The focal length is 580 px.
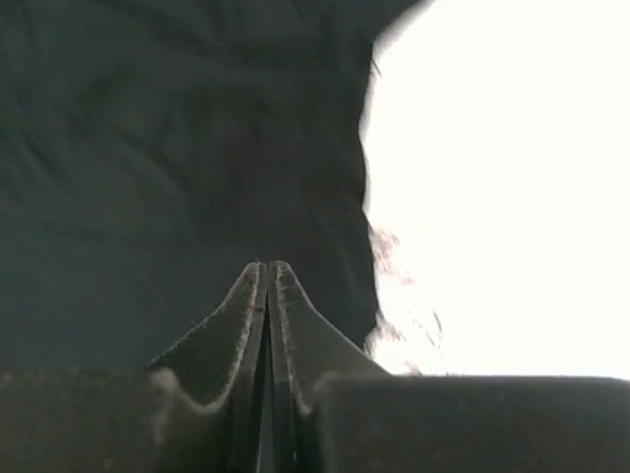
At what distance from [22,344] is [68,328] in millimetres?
27

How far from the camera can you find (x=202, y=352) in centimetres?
8.8

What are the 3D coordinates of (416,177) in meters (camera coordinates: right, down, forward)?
(0.036, -0.021, 0.207)

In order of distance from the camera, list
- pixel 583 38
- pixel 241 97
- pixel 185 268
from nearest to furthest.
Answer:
1. pixel 583 38
2. pixel 241 97
3. pixel 185 268

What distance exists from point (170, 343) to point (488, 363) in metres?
0.130

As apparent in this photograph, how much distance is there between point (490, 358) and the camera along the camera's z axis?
0.746 feet

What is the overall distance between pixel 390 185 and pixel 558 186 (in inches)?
2.22

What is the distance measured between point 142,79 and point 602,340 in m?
0.194

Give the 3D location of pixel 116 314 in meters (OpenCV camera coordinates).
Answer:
(-0.086, 0.034, 0.246)

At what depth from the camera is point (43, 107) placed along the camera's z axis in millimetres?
219

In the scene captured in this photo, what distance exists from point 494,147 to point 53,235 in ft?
0.588

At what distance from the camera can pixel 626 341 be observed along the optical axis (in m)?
0.216

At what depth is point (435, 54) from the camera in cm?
19.2

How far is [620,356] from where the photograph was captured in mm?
219

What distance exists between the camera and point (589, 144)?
19.4 cm

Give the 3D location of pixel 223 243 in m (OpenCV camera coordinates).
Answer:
(-0.036, 0.003, 0.227)

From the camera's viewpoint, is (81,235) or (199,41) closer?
(199,41)

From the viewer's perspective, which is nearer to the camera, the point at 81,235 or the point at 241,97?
the point at 241,97

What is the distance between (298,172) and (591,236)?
4.11 inches

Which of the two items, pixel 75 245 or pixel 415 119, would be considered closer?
pixel 415 119

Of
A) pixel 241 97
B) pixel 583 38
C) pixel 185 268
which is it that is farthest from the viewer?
pixel 185 268

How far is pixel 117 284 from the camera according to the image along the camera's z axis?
0.792 feet

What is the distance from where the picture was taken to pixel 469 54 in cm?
19.0
